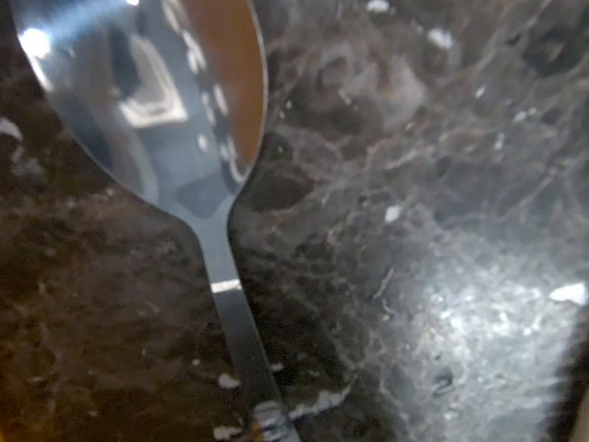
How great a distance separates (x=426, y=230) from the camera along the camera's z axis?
8.3 centimetres

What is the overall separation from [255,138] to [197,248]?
2.4 centimetres

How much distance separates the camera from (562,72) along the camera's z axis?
0.076 meters

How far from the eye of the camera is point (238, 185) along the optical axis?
8.2 centimetres

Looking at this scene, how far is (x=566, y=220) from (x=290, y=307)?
57 millimetres

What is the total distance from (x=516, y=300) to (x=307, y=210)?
0.153 ft

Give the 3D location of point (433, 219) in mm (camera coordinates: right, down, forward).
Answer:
(27, 0, 82)

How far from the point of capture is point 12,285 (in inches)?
3.46

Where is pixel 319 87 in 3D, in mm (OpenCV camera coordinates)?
(5, -22, 78)

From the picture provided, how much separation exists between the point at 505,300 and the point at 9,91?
10.3 centimetres

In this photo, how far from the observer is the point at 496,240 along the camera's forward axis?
0.272 ft

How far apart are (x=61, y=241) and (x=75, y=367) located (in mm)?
27

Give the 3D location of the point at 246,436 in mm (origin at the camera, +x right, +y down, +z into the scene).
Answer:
(-11, 47, 95)

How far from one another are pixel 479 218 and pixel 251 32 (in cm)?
5.3

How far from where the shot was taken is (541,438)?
0.093 metres

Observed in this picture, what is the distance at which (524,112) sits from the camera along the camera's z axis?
0.077 metres

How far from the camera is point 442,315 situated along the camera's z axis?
3.41 inches

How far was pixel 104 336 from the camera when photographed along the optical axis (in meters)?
0.090
